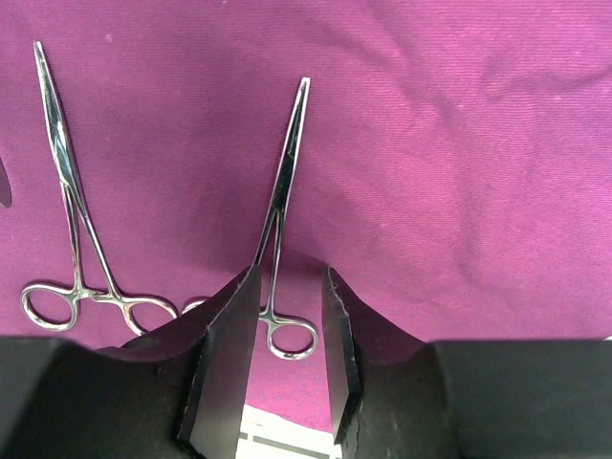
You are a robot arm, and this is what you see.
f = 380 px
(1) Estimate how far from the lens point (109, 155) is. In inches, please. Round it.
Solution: 5 inches
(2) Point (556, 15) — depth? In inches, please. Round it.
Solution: 4 inches
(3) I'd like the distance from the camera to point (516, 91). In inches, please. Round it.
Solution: 4 inches
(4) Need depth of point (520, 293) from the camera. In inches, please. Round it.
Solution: 6 inches
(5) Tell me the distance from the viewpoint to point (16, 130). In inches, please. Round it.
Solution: 5 inches
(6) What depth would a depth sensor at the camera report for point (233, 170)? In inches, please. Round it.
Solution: 5 inches
